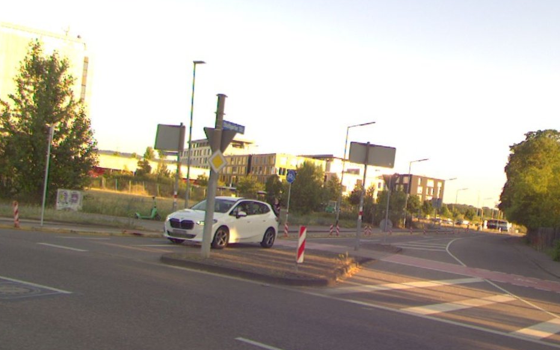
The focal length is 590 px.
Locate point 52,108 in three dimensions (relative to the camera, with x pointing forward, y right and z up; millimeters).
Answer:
(30231, -10471, 2899)

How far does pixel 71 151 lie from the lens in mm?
31364

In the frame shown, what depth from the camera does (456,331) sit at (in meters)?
8.57

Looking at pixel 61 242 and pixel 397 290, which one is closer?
pixel 397 290

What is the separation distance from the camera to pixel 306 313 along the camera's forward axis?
8791 millimetres

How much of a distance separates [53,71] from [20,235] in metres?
15.7

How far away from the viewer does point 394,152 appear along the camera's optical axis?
2346cm

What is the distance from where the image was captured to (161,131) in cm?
2760

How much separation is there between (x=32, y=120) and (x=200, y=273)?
21615 mm

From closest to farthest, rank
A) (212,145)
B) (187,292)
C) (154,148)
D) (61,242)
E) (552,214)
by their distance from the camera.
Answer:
(187,292) → (212,145) → (61,242) → (154,148) → (552,214)

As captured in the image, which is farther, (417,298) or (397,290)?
(397,290)

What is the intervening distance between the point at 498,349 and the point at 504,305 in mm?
5268

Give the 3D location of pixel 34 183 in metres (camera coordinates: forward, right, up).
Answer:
(31.42, -11.84, -0.47)

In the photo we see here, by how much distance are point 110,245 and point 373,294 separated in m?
7.61

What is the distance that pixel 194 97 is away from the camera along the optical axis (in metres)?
32.8

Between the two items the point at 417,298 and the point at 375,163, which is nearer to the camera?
the point at 417,298

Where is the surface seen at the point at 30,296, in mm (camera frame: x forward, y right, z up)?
(7816, -3047, -1467)

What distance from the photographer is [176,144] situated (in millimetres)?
27190

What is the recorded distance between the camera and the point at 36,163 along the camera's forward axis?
31142 mm

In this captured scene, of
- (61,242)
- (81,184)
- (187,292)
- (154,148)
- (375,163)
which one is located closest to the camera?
(187,292)

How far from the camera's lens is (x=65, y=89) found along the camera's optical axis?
32.6 meters

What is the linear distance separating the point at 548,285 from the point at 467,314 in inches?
407

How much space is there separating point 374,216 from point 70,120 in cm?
3820
